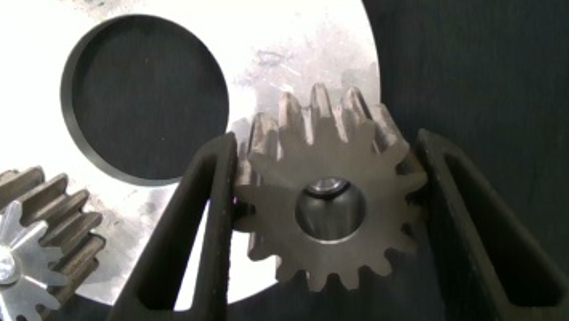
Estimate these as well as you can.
### What is the depth value of the white disc at [294, 21] in centimeters?
I'd say 14.5 centimetres.

### Where along the depth axis is point [568, 69], counting from the camera in centimeters?
Roughly 15.0 centimetres.

### Next: point [350, 283] or point [188, 60], which is closer to the camera?
The nearer one is point [350, 283].

### How far away does point [116, 203] sit from the point where this was shot in centimeters?
Around 16.0 centimetres.

### Estimate the distance from the camera to point [58, 182]. [centimeters]
Depth: 15.3 centimetres.

